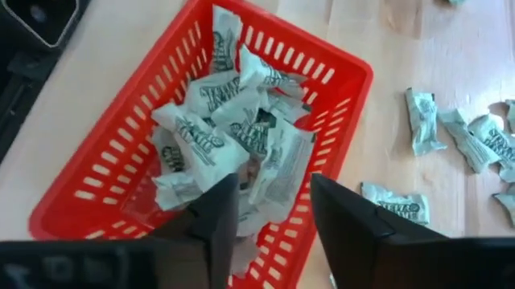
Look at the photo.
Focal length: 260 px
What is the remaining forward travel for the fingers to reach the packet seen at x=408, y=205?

I'd say 2.5 in.

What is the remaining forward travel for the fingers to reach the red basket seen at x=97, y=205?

I'd say 0.8 in.

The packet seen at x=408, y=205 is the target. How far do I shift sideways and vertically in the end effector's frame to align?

To center the packet seen at x=408, y=205 on the tool axis, the gripper moves 3.9 in to the right and 2.0 in down.

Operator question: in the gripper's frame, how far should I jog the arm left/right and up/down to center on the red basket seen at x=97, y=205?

Go 3.7 in to the left and 0.9 in down.

